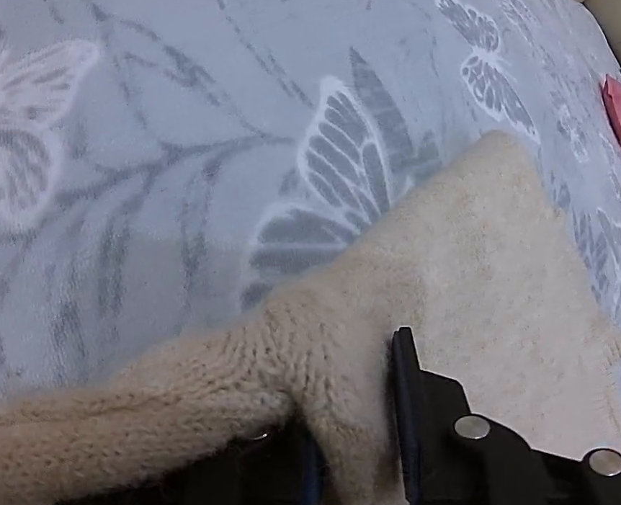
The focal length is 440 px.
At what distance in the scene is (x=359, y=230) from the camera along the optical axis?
0.499 ft

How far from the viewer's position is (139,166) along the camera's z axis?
4.34 inches

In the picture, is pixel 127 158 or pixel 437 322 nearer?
pixel 127 158

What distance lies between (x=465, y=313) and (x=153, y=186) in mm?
117

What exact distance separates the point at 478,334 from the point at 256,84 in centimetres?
12.3

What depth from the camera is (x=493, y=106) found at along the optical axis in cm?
26.0

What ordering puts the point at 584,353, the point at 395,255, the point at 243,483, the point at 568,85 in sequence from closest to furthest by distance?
the point at 243,483 → the point at 395,255 → the point at 584,353 → the point at 568,85

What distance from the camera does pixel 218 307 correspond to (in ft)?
0.372

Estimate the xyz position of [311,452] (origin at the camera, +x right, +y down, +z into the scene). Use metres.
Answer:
(-0.001, 0.036, 0.075)

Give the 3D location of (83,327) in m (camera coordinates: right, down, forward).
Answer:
(-0.052, 0.017, 0.091)

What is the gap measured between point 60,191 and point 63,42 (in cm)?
4.6

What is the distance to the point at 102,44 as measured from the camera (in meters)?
0.110

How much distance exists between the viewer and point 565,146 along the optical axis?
1.118 ft

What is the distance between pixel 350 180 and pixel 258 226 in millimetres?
45

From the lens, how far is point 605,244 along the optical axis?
0.342m

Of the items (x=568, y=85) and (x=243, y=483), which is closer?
(x=243, y=483)

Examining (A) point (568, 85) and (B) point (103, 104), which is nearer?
(B) point (103, 104)

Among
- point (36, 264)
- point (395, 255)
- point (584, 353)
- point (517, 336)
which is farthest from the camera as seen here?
point (584, 353)

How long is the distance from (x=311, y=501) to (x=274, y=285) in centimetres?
6.8

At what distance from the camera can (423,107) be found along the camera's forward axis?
0.666 feet

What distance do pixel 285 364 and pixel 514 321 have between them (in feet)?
0.419

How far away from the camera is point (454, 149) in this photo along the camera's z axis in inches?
8.27

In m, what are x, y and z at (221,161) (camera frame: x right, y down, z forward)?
(-0.026, -0.026, 0.126)
